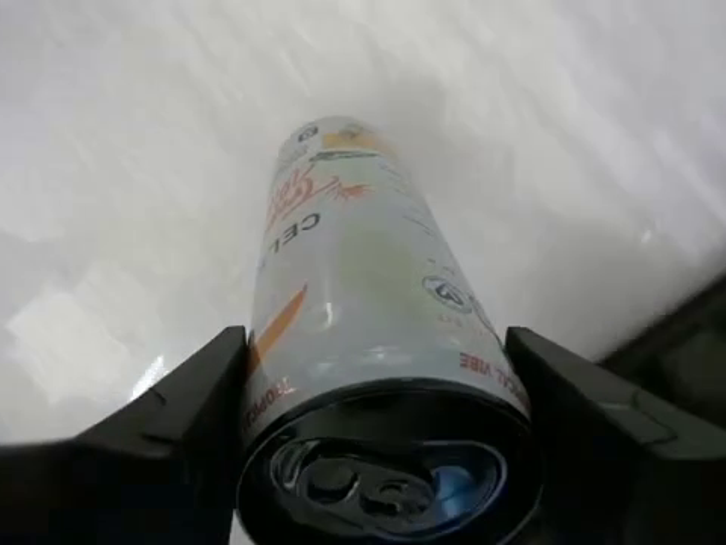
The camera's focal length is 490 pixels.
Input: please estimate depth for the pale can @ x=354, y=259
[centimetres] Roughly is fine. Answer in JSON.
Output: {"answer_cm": 9}
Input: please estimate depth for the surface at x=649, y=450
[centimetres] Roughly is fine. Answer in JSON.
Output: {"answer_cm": 6}
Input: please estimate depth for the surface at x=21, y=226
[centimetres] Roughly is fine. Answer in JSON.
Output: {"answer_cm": 26}
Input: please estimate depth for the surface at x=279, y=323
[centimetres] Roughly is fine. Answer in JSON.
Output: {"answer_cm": 9}
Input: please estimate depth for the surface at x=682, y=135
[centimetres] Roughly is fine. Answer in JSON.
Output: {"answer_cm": 22}
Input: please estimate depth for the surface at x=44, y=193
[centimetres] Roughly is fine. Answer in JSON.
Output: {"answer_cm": 26}
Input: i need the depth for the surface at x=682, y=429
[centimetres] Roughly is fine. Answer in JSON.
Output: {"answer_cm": 7}
